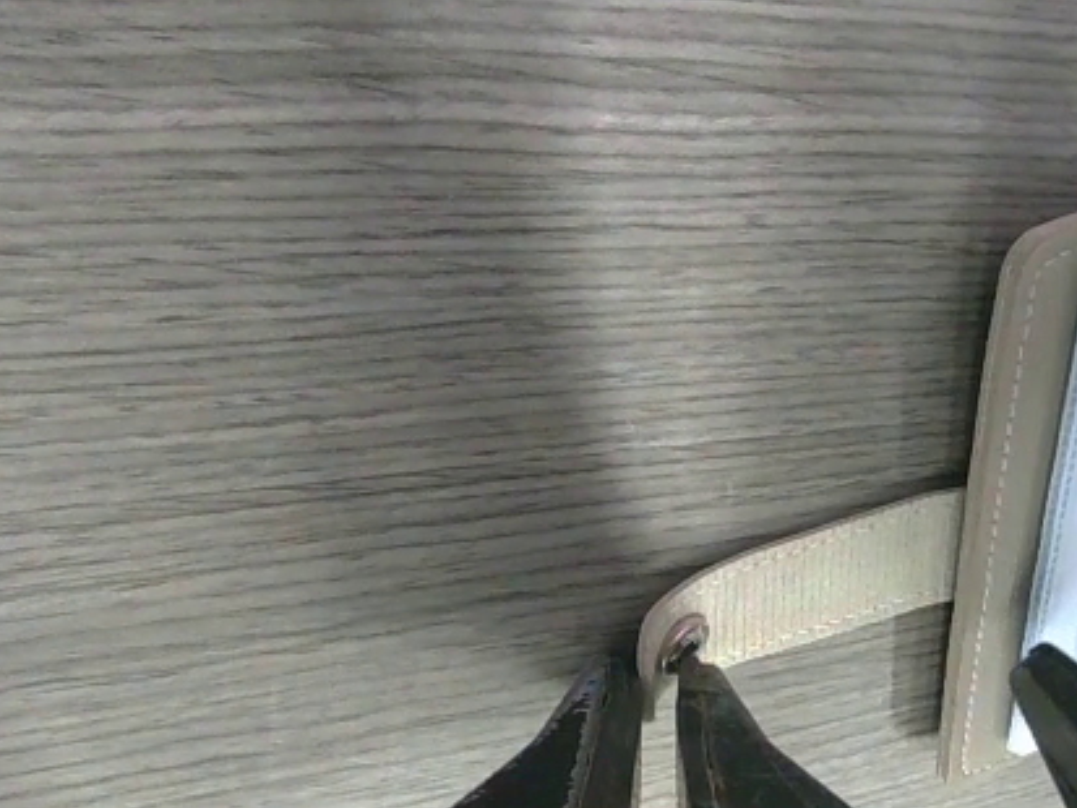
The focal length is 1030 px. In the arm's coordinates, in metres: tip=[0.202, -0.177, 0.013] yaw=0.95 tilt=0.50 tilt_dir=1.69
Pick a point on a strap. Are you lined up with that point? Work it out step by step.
Strap: at (877, 564)
Where the gripper would land: (642, 665)
Error right in the picture ≈ 0.038 m
Error up in the picture ≈ 0.011 m
Picture right, in the arm's axes = (cos(yaw), sin(yaw)) = (cos(0.95), sin(0.95)) = (0.582, 0.813)
Picture up, in the arm's axes = (-sin(yaw), cos(yaw)) = (-0.813, 0.582)
Move = error right × picture right + error up × picture up = 0.038 × (0.582, 0.813) + 0.011 × (-0.813, 0.582) = (0.013, 0.037) m
Target = tip + move = (0.202, -0.177) + (0.013, 0.037) = (0.215, -0.140) m
Distance to move = √(0.013² + 0.037²) = 0.039 m
Lined up (within 0.02 m)? 0.039 ≥ 0.02, so no
